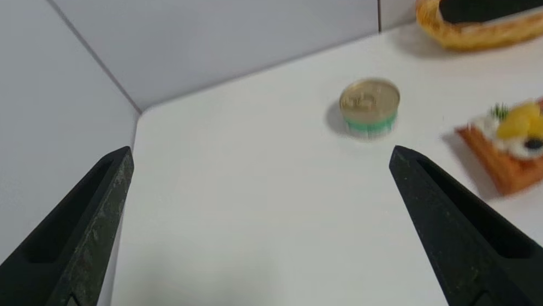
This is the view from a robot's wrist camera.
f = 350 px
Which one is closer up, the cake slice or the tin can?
The cake slice.
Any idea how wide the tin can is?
66 millimetres.
